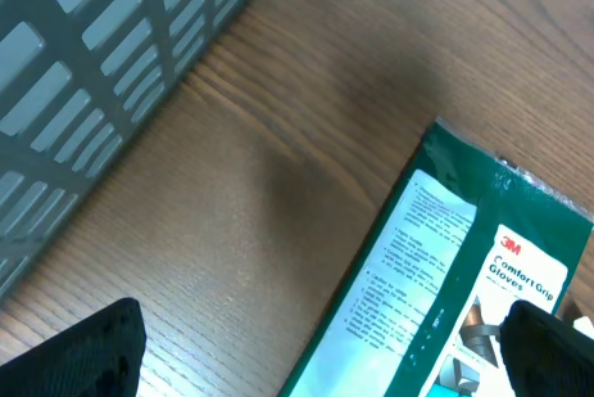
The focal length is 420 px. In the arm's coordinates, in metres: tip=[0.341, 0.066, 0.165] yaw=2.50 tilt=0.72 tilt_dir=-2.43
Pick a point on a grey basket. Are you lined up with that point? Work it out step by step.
Grey basket: at (59, 28)
Where the gripper would land if it went straight down: (265, 296)
Offset right in the image ≈ -0.072 m
Offset up in the image ≈ 0.078 m
Image right, in the arm's axes = (cos(yaw), sin(yaw)) = (cos(2.50), sin(2.50)) = (-0.801, 0.598)
Image up, in the arm's axes = (-sin(yaw), cos(yaw)) = (-0.598, -0.801)
Move = offset right · image right + offset up · image up = -0.072 · (-0.801, 0.598) + 0.078 · (-0.598, -0.801) = (0.011, -0.106) m
Target = tip + move = (0.341, 0.066) + (0.011, -0.106) = (0.352, -0.040) m
Distance to move = √(0.011² + (-0.106)²) = 0.107 m
Lined up (within 0.02 m)? 0.107 ≥ 0.02, so no
